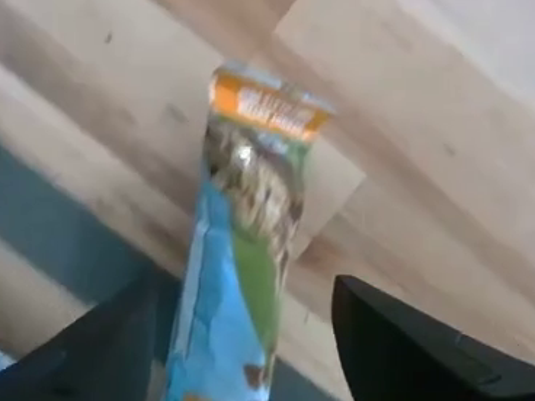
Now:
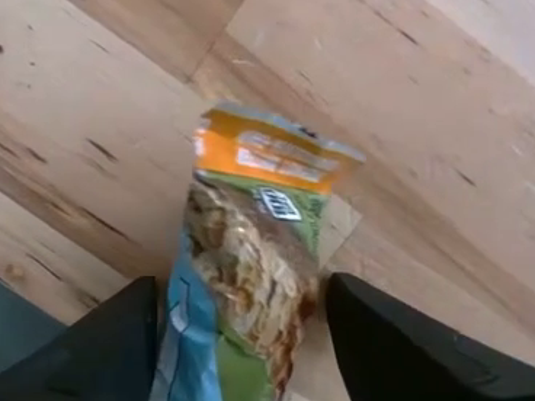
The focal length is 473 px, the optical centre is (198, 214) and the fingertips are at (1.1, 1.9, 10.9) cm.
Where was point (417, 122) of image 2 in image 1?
[411, 105]
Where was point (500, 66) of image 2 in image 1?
[470, 66]
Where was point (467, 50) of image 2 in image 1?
[445, 52]
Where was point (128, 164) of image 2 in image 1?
[195, 125]
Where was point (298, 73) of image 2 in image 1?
[324, 65]
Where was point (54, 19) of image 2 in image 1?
[149, 18]
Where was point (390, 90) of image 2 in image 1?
[391, 80]
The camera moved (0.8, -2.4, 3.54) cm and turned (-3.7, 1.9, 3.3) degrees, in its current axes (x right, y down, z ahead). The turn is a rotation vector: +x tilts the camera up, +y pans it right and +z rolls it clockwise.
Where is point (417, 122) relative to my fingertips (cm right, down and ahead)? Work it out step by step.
Same point in image 1: (411, 105)
Lens distortion: small
With the camera's turn undone = (411, 105) rotated by (3.7, -1.9, -3.3) degrees = (389, 62)
Disparity in y = 62 − 122 = -60 px
Pixels from centre = 62 − 214 = -152 px
Depth = (focal length × move down − pixels from centre × move ahead) ÷ disparity = (473 × (-2.4) − (-152) × 3.54) ÷ (-60) = (-1135.2 − (-538.08)) ÷ (-60) = -597.12 ÷ (-60) = 10.0 cm
Right of the camera = (x − centre x) × depth ÷ focal length = (417 − 198) × 10.0 ÷ 473 = 4.6 cm
Down from the camera = (y − centre y) × depth ÷ focal length = (122 − 214) × 10.0 ÷ 473 = -1.9 cm
Offset = (right, down, depth) − fingertips = (4.6, -1.9, 10.0) − (1.1, 1.9, 10.9) = (3.5, -3.8, -0.9) cm
Between the fingers? no
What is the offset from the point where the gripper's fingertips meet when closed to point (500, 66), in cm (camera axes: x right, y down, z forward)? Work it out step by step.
Same point in image 1: (470, 66)
Lens distortion: small
With the camera's turn undone = (470, 66) rotated by (3.7, -1.9, -3.3) degrees = (446, 20)
Disparity in x = 446 − 500 = -54 px
Pixels from centre = 446 − 198 = 248 px
Depth = (focal length × move right − pixels from centre × move ahead) ÷ disparity = (473 × 0.8 − 248 × 3.54) ÷ (-54) = (378.4 − 877.92) ÷ (-54) = -499.52 ÷ (-54) = 9.3 cm
Right of the camera = (x − centre x) × depth ÷ focal length = (500 − 198) × 9.3 ÷ 473 = 5.9 cm
Down from the camera = (y − centre y) × depth ÷ focal length = (66 − 214) × 9.3 ÷ 473 = -2.9 cm
Offset = (right, down, depth) − fingertips = (5.9, -2.9, 9.3) − (1.1, 1.9, 10.9) = (4.8, -4.8, -1.6) cm
Between the fingers? no
